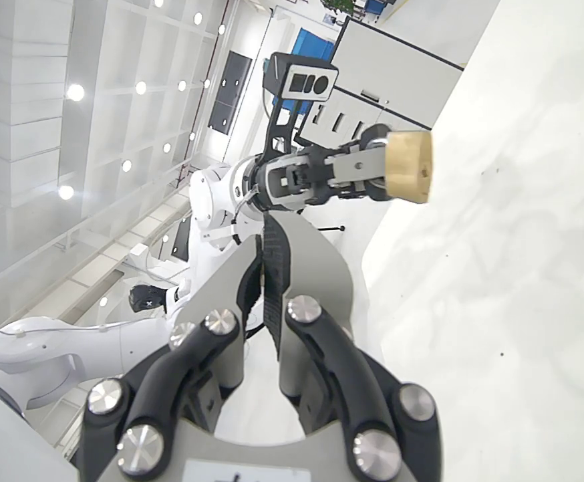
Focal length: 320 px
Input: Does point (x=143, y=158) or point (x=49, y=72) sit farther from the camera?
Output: point (x=143, y=158)
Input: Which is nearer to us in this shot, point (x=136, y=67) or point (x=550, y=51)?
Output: point (x=550, y=51)
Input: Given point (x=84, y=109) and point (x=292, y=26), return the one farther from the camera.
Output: point (x=292, y=26)
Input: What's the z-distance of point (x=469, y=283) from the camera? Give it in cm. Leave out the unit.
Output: 32
